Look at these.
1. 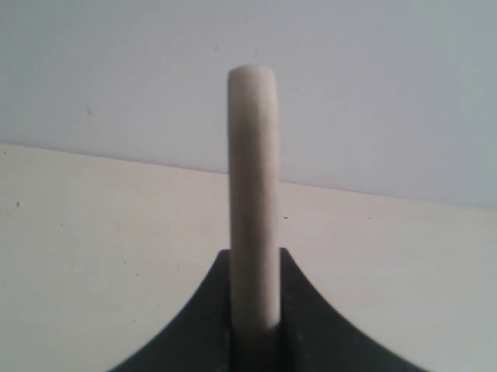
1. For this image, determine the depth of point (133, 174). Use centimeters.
I'd estimate 35 centimeters.
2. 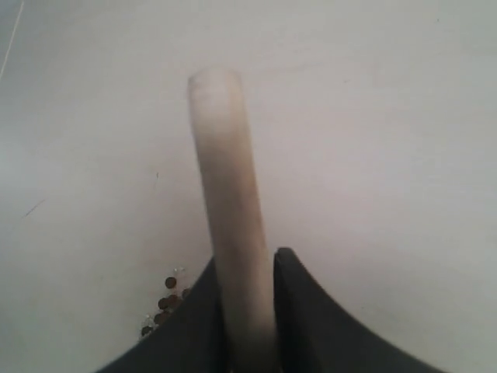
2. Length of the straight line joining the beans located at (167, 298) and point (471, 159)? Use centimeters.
Estimated: 20 centimeters.
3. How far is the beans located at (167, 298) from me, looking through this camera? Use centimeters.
26 centimeters, roughly.
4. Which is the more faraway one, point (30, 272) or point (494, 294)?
Point (30, 272) sits farther back.
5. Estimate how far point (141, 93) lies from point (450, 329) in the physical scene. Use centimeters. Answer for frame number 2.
Just about 30 centimeters.
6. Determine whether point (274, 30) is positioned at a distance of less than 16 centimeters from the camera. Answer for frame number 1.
no
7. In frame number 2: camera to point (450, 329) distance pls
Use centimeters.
The camera is 14 centimeters from point (450, 329).
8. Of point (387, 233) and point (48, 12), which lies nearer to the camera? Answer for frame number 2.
It looks like point (387, 233) is nearer.
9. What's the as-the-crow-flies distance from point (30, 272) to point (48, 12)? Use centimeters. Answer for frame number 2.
approx 43 centimeters
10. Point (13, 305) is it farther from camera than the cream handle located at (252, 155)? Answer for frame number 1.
yes
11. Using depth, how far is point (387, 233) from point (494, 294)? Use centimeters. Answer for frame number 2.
roughly 4 centimeters
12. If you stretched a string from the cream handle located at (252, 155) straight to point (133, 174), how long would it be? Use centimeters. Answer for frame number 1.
That's roughly 29 centimeters.
